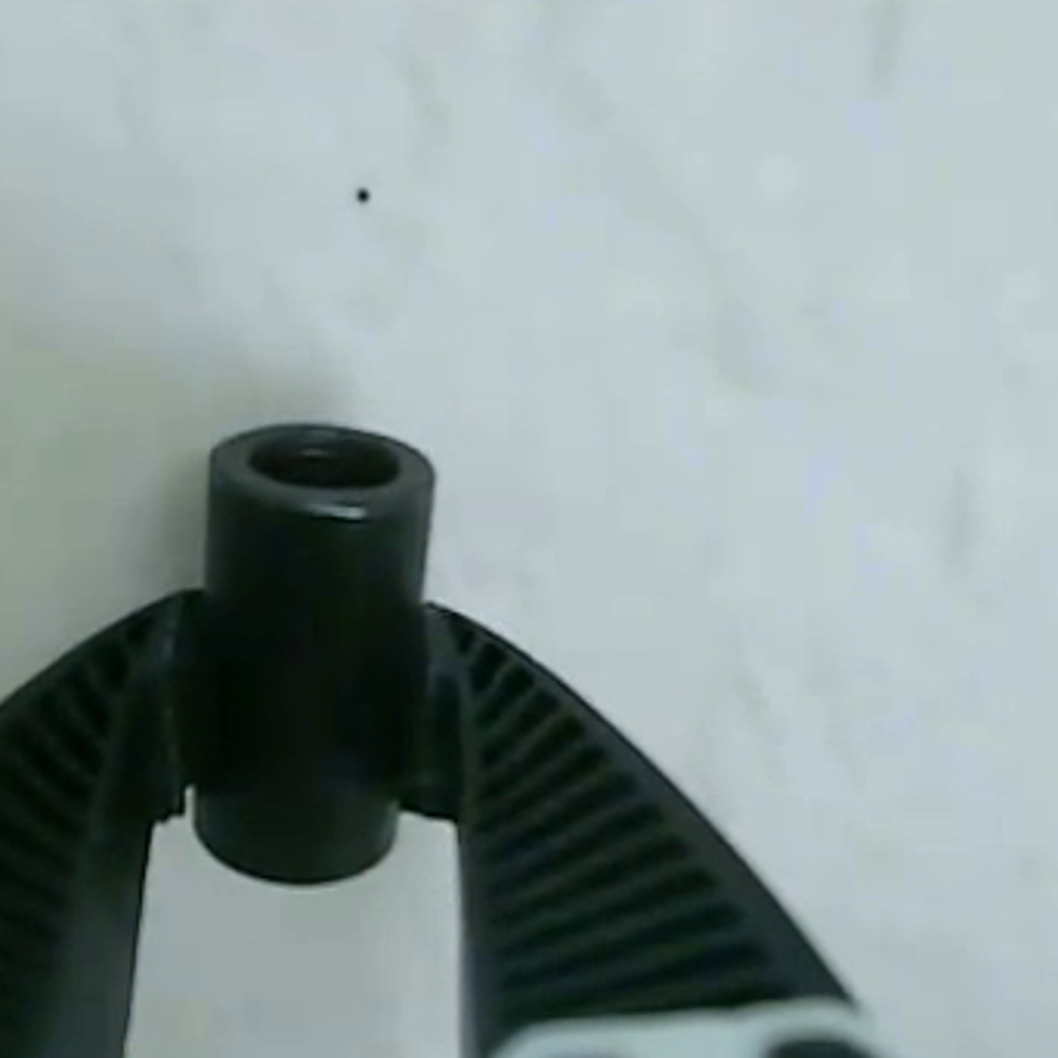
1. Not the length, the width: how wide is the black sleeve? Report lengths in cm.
Approximately 2.1 cm
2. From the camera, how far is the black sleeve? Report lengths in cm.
Approximately 11.2 cm
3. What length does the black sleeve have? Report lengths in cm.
Approximately 4.0 cm
